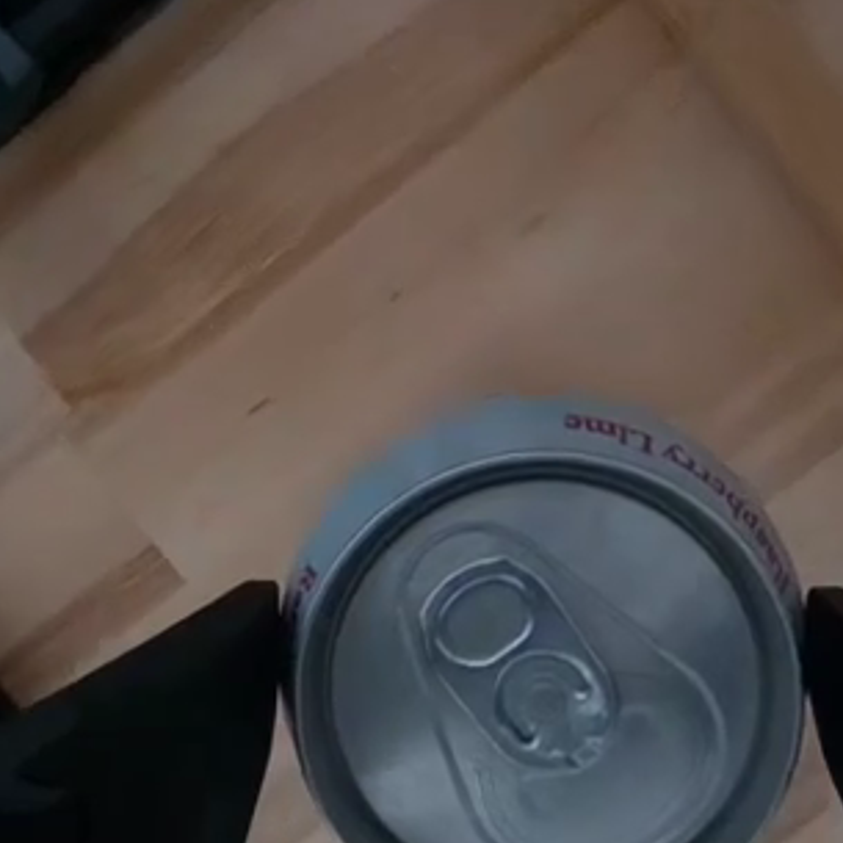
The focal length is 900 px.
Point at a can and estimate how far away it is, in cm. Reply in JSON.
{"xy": [545, 592], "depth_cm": 9.5}
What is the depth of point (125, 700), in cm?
7.2
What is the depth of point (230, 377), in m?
0.207
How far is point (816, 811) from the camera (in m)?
0.211
